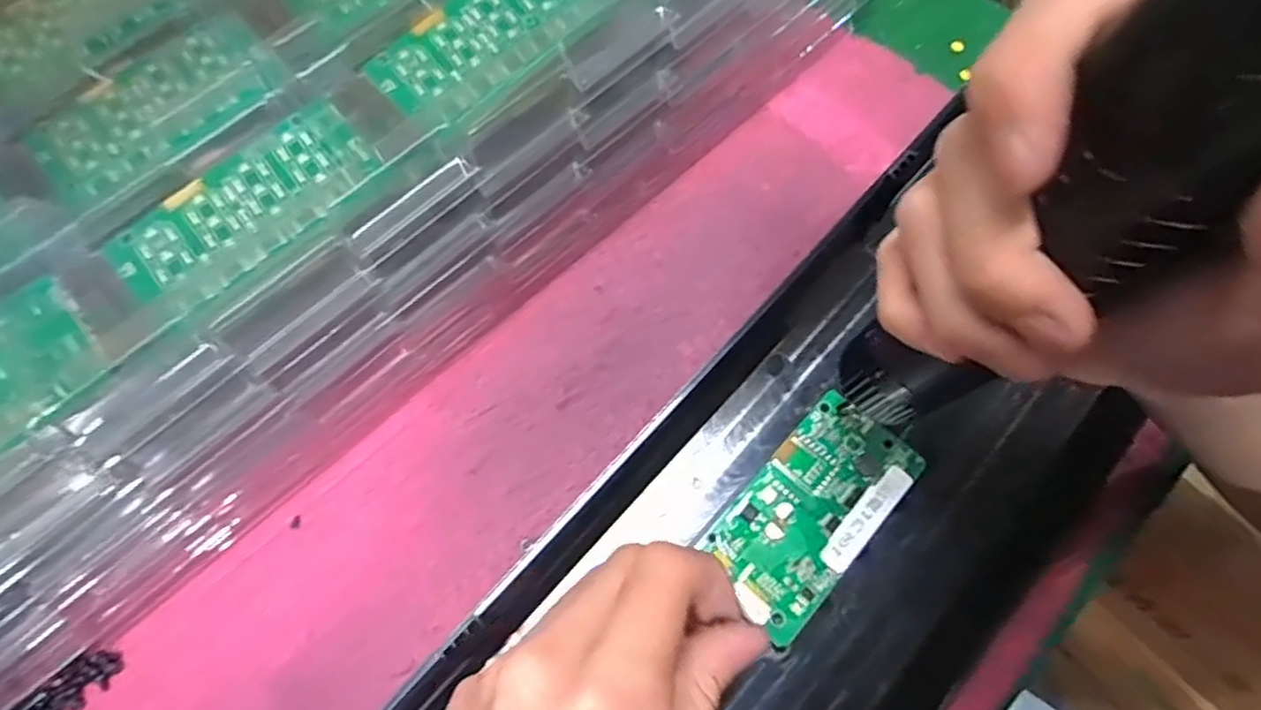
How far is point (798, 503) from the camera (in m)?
0.274
